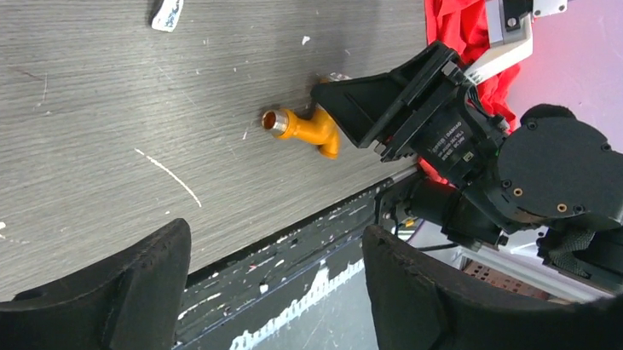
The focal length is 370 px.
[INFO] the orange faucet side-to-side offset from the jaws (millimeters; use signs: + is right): +28
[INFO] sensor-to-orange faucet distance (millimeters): 345
